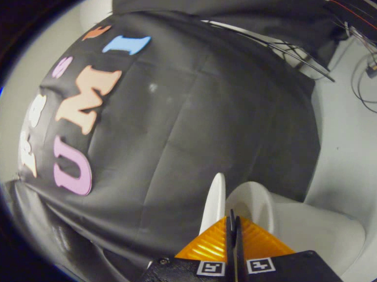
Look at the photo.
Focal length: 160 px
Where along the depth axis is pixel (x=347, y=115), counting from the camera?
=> Around 380 mm.
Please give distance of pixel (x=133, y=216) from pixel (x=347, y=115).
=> That's roughly 1038 mm.
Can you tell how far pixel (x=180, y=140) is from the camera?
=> Approximately 554 mm.
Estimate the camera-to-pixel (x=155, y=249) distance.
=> Roughly 558 mm.
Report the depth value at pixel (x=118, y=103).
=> I'd estimate 599 mm.
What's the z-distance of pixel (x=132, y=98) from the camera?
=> About 591 mm.
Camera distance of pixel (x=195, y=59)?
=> That's 561 mm.
